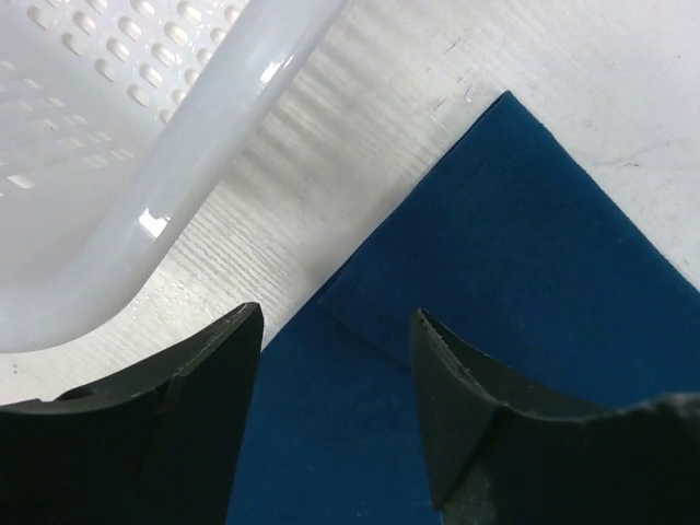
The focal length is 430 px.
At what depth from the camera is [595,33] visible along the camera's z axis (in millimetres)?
165

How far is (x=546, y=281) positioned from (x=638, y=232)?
1.66 inches

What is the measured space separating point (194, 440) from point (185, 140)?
60 millimetres

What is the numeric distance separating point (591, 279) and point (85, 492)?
19.1 centimetres

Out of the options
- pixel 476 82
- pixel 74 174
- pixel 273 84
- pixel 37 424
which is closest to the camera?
pixel 37 424

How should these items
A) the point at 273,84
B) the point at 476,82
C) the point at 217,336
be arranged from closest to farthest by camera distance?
the point at 273,84 < the point at 217,336 < the point at 476,82

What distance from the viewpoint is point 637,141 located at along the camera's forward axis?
6.79 inches

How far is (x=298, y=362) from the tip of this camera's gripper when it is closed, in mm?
60

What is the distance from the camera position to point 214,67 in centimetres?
7.6

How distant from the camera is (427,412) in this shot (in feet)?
0.372

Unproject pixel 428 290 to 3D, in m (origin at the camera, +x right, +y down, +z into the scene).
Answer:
(0.035, 0.010, 0.189)

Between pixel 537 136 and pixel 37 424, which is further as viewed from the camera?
pixel 537 136

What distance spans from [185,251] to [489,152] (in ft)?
0.453

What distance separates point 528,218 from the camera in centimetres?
18.0

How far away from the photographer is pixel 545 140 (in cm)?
17.3

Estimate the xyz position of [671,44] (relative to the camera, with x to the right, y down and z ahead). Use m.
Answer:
(0.125, -0.086, 0.164)

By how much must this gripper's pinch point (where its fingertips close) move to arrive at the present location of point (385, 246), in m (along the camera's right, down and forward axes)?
(0.021, -0.026, 0.037)

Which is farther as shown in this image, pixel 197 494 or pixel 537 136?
pixel 537 136

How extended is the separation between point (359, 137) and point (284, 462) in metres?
0.158

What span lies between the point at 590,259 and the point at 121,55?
213 millimetres

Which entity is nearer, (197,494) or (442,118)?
(197,494)

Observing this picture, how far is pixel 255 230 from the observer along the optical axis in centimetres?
18.9

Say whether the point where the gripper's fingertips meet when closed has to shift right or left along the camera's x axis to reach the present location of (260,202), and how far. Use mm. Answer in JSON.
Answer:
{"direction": "left", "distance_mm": 33}

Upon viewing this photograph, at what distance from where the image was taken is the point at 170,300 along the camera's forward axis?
0.650ft

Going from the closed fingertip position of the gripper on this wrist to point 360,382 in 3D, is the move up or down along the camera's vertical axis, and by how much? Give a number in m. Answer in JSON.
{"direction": "down", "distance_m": 0.036}

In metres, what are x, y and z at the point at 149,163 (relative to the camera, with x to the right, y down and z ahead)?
(-0.037, -0.020, 0.080)

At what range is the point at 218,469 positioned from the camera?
0.105 metres
